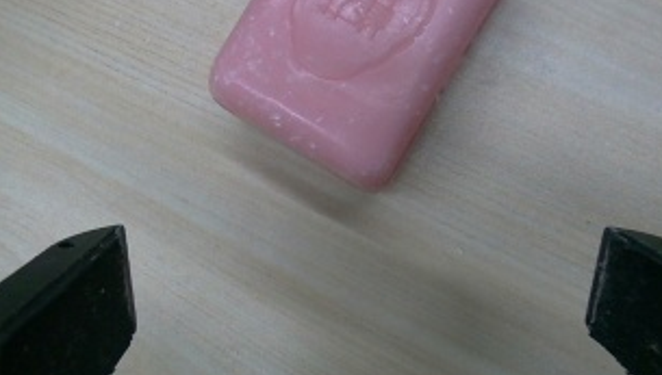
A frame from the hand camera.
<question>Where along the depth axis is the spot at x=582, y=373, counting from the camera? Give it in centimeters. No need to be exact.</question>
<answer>13 cm</answer>
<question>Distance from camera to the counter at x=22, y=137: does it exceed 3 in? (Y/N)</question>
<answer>Y</answer>
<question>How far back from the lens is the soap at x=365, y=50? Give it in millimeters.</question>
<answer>112 mm</answer>
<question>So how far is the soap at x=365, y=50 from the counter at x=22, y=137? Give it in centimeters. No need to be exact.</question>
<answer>12 cm</answer>
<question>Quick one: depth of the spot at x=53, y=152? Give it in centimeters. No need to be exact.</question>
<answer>15 cm</answer>
